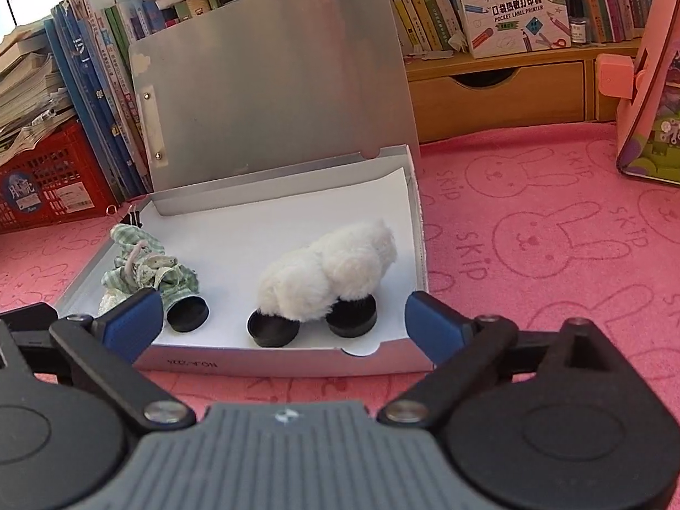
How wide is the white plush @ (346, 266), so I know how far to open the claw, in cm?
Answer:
3.9 cm.
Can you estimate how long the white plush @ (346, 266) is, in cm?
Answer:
9.4 cm.
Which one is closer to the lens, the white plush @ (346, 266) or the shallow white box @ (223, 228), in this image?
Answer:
The white plush.
